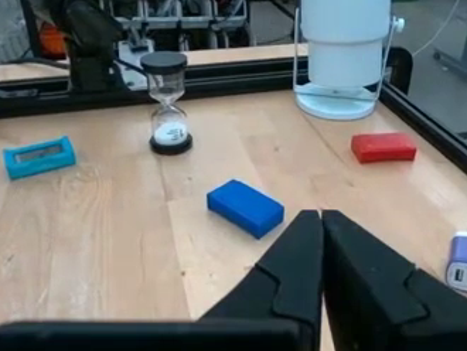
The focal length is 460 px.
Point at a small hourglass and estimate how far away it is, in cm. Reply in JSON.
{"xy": [163, 64], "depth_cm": 44.8}
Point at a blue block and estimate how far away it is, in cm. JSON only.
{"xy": [235, 201], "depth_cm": 39.8}
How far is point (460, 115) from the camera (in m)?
2.456
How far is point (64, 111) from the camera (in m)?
0.564
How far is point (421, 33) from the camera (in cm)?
346.3
